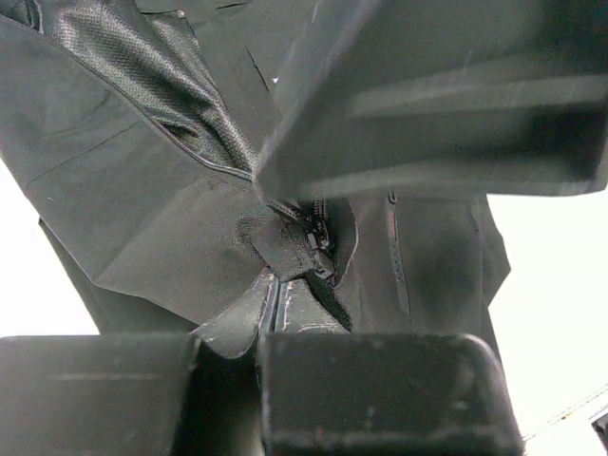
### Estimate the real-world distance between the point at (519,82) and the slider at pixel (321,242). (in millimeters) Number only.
84

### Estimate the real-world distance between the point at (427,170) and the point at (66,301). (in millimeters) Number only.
358

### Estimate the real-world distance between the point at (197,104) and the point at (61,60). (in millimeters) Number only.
129

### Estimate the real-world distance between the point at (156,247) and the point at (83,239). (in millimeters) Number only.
62

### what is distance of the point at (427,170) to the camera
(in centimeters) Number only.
9.2

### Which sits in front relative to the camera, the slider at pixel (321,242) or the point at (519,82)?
point at (519,82)

